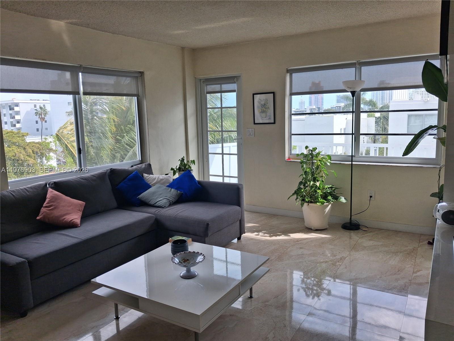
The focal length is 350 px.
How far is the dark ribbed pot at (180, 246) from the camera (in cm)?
291.8
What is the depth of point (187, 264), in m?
2.467
